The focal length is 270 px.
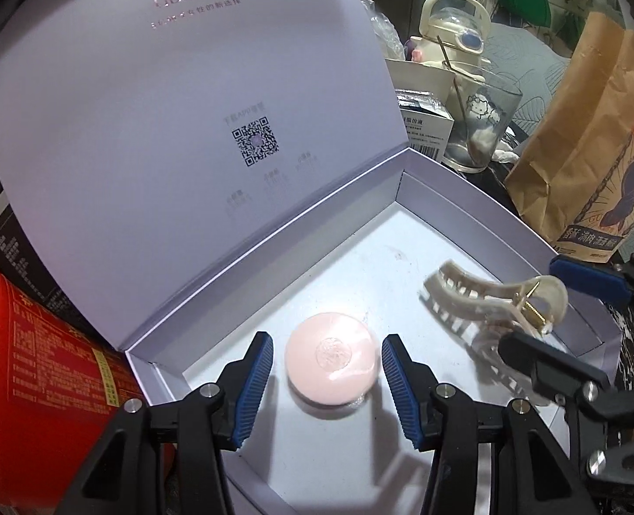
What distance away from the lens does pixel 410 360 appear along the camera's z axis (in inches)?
3.68

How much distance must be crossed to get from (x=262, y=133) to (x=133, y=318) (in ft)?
0.341

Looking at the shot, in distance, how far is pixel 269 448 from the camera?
0.121m

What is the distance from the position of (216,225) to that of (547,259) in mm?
201

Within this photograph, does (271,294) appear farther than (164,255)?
Yes

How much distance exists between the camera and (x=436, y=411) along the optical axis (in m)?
0.067

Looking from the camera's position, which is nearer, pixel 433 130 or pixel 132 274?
pixel 132 274

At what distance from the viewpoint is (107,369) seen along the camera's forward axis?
3.52 inches

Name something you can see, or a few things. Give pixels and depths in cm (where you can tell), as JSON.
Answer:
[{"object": "red canister", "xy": [33, 367]}, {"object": "box lid", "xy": [195, 127], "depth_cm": 9.6}, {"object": "clip", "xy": [479, 293], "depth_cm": 13.8}, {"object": "open lilac box", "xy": [457, 201], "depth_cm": 17.2}, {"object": "pink round disc", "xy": [331, 358], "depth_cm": 13.0}]

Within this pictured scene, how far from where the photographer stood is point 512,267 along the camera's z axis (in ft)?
0.522

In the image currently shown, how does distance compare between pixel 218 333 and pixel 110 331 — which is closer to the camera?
pixel 110 331

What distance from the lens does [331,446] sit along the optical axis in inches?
4.78

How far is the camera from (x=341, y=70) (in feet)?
0.413

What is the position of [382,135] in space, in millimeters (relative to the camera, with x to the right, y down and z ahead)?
(42, -80, 159)

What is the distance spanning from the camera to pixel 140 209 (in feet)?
0.301

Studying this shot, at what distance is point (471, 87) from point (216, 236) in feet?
0.778

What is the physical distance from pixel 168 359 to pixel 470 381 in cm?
18.1

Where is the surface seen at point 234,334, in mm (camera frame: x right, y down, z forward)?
(-52, 48, 156)
